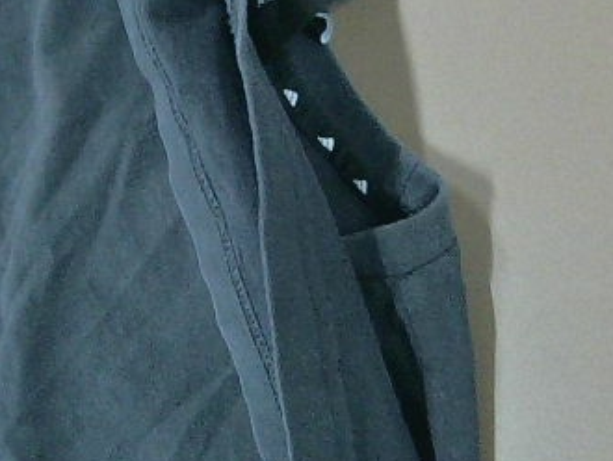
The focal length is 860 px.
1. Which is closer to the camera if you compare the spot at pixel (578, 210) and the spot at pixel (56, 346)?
spot at pixel (578, 210)
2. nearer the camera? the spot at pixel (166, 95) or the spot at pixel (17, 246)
spot at pixel (166, 95)
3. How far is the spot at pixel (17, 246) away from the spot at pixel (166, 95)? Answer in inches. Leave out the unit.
3.8
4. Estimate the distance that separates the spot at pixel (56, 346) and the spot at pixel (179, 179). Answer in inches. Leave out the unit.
3.5
